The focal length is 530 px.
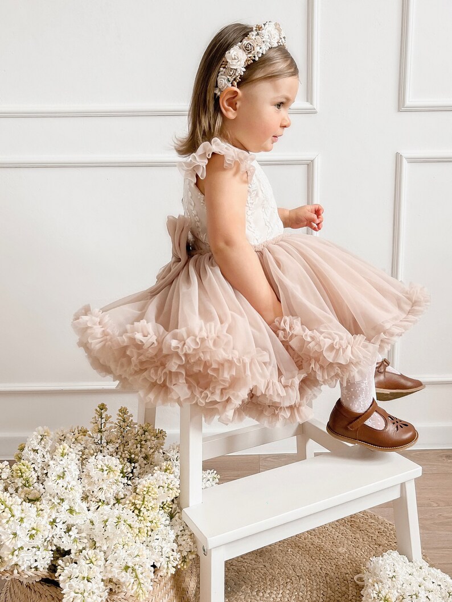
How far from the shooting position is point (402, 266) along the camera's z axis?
162 cm

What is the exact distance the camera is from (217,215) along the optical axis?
0.89 m

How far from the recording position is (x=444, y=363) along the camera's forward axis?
5.60 ft

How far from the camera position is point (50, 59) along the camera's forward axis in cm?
145

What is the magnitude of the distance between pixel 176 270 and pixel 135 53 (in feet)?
2.57

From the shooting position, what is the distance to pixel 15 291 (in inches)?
62.9

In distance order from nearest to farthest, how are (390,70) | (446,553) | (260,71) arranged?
1. (260,71)
2. (446,553)
3. (390,70)

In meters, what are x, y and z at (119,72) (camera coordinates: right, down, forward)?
(-0.29, -0.63, 1.47)

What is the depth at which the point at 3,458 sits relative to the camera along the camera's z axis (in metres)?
1.71

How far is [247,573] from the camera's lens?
1.22 meters

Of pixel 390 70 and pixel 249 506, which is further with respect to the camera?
pixel 390 70

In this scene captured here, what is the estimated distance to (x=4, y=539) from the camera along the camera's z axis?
0.82 m

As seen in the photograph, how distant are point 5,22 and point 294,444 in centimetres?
152

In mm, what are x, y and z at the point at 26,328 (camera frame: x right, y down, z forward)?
(-610, 85, 1625)

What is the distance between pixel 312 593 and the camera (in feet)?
3.78

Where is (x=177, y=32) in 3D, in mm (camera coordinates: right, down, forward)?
(-133, -735, 1452)

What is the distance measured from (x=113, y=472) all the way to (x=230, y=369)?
35cm

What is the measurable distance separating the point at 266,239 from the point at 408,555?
733mm

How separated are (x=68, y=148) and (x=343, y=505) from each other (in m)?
1.17

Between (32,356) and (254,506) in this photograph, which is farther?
(32,356)

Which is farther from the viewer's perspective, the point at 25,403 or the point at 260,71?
the point at 25,403

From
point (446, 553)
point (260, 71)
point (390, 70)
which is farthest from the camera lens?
point (390, 70)

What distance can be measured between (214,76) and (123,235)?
0.71 meters
